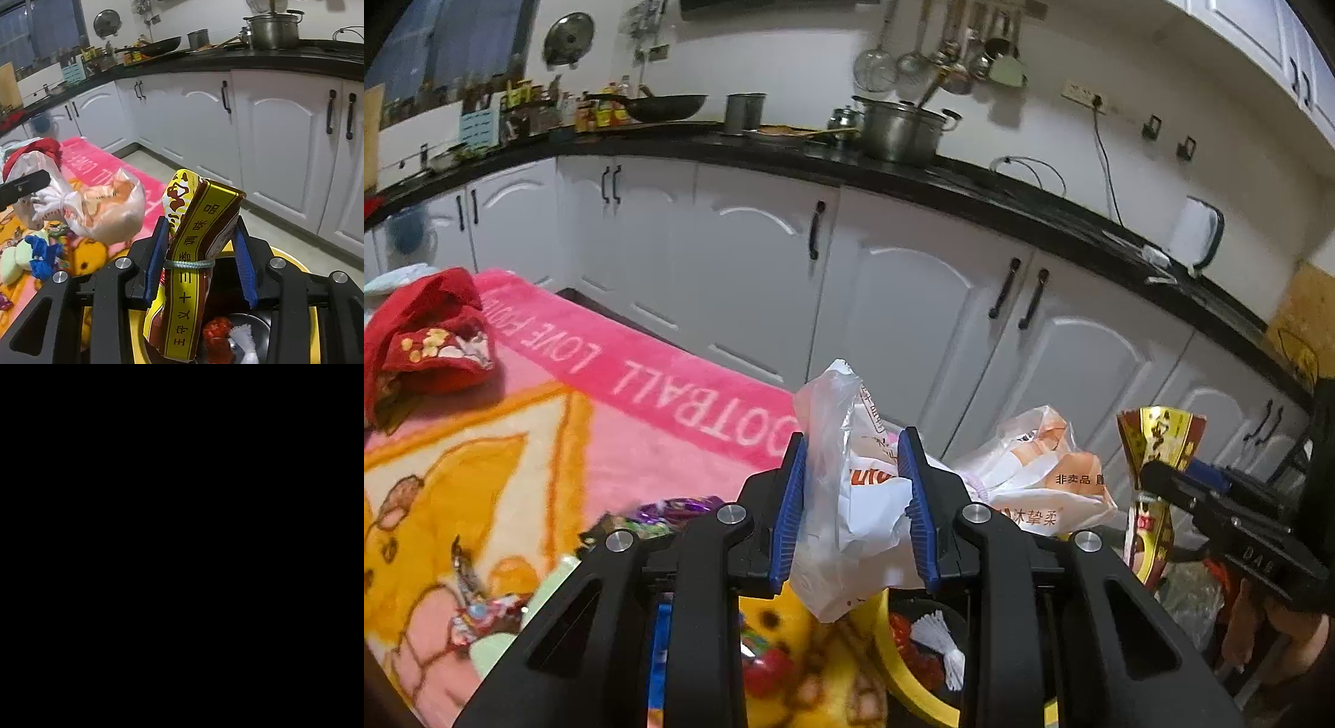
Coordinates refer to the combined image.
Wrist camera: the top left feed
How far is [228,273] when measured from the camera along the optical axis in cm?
34.9

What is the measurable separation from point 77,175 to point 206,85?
0.585 metres

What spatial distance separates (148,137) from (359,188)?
1.414 m

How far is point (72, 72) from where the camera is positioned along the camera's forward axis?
67.43 inches

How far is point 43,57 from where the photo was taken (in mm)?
1534

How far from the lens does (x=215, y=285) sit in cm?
37.5

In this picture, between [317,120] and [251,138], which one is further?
[251,138]

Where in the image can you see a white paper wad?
(247, 355)

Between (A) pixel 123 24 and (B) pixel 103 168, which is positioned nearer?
(B) pixel 103 168

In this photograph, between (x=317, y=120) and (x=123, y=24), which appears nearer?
(x=317, y=120)

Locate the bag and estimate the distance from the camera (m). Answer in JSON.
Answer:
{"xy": [97, 209], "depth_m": 0.148}

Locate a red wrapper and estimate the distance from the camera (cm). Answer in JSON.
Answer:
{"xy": [217, 342], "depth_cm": 36.1}

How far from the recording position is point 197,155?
1129 millimetres

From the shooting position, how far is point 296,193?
694 mm

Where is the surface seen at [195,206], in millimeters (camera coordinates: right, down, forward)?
(7, 12, 101)

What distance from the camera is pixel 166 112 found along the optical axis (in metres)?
1.157

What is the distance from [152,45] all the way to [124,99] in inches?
20.56

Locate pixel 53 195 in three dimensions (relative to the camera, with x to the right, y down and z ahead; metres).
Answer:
(-0.128, 0.015, 0.184)

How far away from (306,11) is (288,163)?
0.799 meters

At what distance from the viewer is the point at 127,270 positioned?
76 mm
